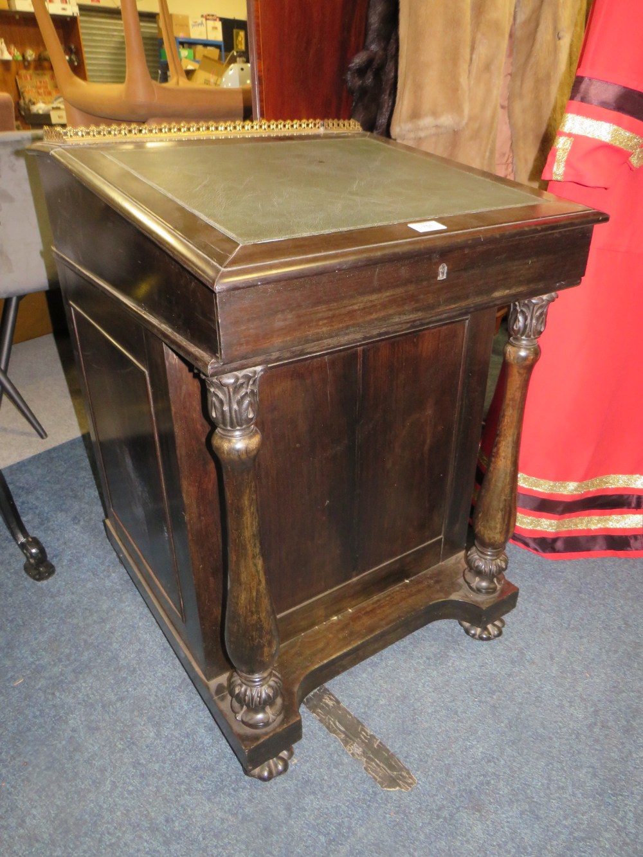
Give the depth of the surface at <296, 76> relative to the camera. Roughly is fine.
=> 1.6 m
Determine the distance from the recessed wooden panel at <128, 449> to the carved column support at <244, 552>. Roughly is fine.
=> 0.3 m
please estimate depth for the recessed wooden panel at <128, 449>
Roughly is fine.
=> 1.3 m
